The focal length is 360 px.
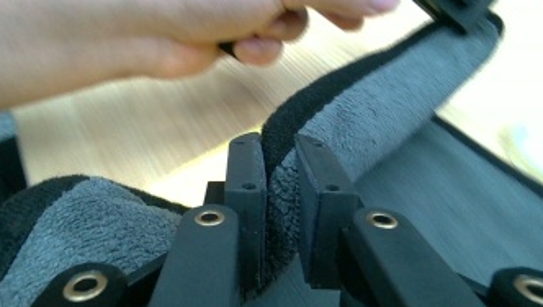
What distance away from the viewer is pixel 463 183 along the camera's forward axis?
241mm

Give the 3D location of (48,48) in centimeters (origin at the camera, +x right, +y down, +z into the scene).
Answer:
(-9.2, -4.3, 13.8)

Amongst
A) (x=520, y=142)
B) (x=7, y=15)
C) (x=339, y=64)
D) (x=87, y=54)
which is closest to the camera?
(x=7, y=15)

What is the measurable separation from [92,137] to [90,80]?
0.216 ft

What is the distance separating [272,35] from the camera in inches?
7.71

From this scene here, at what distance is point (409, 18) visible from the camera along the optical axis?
377 mm

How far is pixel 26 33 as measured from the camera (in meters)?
0.13

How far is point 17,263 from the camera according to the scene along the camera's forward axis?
0.08 m

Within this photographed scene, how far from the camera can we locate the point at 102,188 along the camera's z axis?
96 millimetres

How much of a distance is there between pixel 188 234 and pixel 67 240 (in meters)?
0.04

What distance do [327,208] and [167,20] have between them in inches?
4.68

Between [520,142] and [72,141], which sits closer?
[72,141]

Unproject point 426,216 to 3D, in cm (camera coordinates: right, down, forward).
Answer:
(9.2, 3.8, 22.0)

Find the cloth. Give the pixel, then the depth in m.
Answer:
[381, 103], 0.173 m

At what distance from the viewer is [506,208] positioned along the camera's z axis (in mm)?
233

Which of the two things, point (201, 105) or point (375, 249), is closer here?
point (375, 249)

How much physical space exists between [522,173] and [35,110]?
12.99 inches

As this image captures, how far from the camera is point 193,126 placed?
237 millimetres
